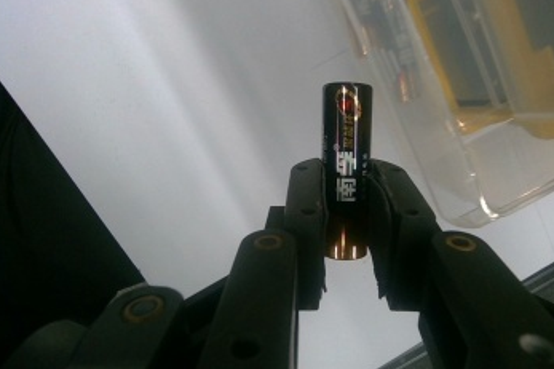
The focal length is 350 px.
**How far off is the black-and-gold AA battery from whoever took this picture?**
10 cm.

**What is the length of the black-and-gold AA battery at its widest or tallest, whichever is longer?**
5 cm.

